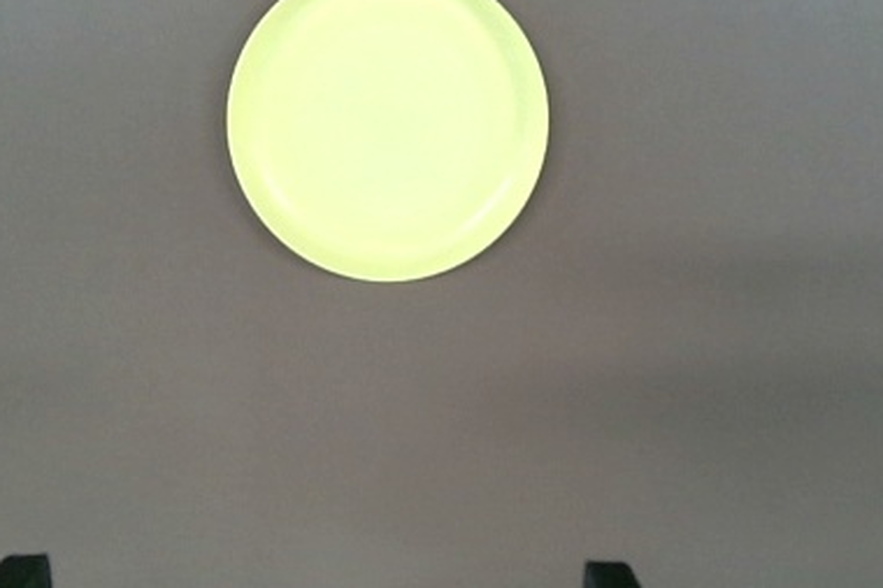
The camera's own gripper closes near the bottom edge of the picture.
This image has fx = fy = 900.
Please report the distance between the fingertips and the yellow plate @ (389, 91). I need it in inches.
15.6
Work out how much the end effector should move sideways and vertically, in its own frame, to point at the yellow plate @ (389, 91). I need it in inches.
right: 0.6, up: 4.5
